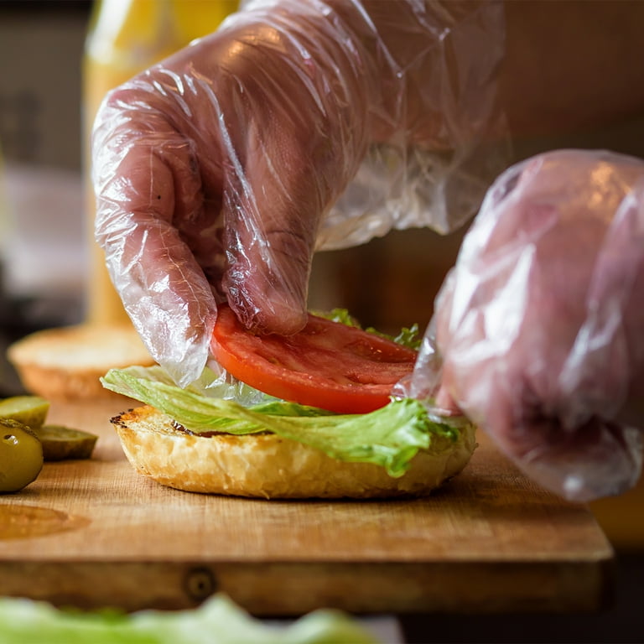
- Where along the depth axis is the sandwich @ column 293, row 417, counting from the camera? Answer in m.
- approx. 0.465 metres
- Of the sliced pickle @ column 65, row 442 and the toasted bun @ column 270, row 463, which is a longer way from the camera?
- the sliced pickle
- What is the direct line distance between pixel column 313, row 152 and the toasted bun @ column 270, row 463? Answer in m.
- approx. 0.123 metres
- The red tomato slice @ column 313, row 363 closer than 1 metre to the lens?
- yes
